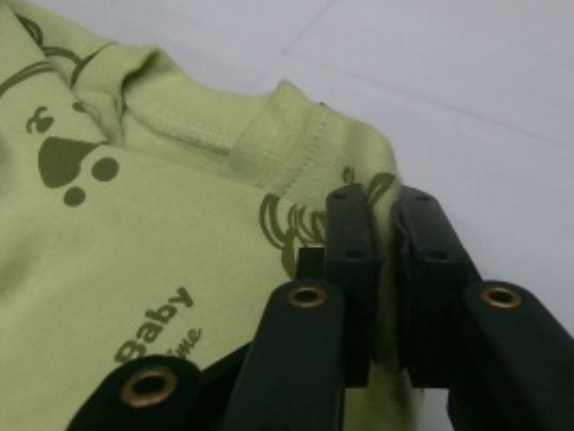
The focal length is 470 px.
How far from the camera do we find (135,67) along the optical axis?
0.17 metres

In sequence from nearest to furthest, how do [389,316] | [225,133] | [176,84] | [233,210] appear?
[389,316], [233,210], [225,133], [176,84]

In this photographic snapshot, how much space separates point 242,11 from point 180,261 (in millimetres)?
161

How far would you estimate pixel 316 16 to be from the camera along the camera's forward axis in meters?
0.22

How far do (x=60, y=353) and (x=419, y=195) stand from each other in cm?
8.2

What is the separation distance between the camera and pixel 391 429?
83 mm

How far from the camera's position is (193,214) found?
0.12 metres

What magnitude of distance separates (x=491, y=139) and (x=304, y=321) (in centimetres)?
13.2

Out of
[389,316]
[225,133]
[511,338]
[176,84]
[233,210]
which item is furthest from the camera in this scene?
[176,84]

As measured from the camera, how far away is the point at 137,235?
117 millimetres

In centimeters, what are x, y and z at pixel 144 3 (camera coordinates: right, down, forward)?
(-7.0, -10.5, 23.7)

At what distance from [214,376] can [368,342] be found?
0.03 meters

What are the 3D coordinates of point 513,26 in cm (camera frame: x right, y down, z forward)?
(10.5, -8.8, 20.2)

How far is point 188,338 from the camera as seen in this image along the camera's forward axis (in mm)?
98

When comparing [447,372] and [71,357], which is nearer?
[447,372]

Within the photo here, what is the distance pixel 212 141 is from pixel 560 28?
168 millimetres

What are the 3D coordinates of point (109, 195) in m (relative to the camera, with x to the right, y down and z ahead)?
(-0.045, -0.005, 0.125)

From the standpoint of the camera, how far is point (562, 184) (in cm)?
15.1

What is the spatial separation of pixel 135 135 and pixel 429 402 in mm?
123

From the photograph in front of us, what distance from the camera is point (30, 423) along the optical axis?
0.310ft

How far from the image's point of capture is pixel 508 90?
18.0 cm

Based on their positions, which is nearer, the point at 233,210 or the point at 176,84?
the point at 233,210
